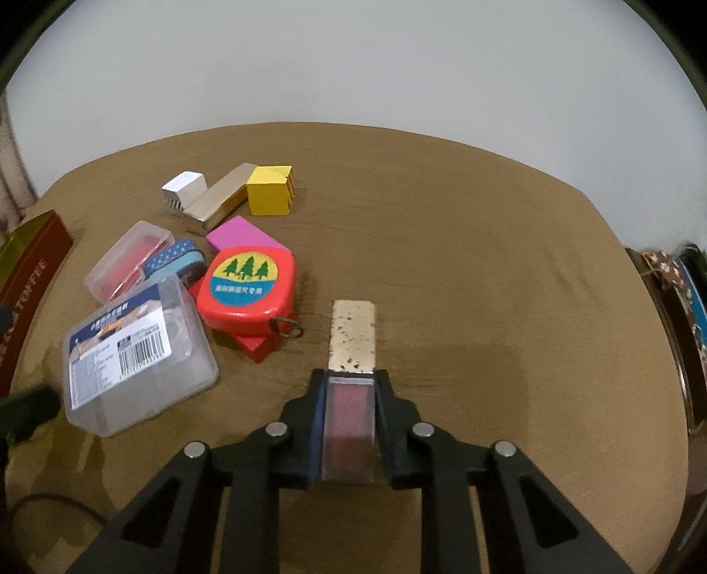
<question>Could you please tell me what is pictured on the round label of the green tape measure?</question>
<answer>It's red, with green trees pictured.</answer>
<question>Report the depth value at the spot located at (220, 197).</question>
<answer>Estimated at 18.9 centimeters.</answer>
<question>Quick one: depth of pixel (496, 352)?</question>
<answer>Roughly 14.0 centimeters.</answer>
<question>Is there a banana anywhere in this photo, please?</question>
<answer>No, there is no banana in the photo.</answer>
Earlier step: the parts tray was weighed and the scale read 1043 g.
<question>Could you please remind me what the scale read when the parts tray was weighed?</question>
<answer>It read 1043 g.</answer>
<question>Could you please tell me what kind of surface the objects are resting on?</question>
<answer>They are resting on a brown surface with curved edges, in front of a pale wall.</answer>
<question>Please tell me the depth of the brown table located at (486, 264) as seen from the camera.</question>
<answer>Around 17.9 centimeters.</answer>
